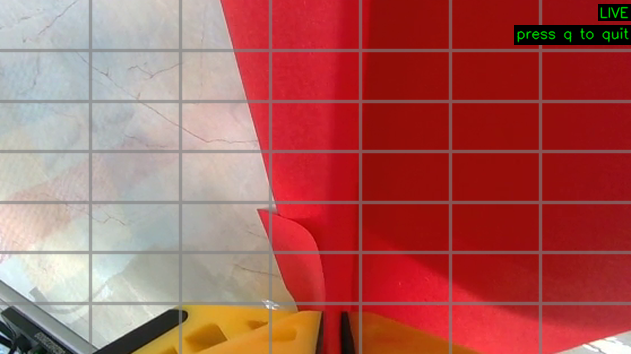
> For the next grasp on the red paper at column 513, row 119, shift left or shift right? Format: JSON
{"estimate": "right"}
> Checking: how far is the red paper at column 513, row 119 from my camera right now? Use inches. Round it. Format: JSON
{"estimate_in": 3}
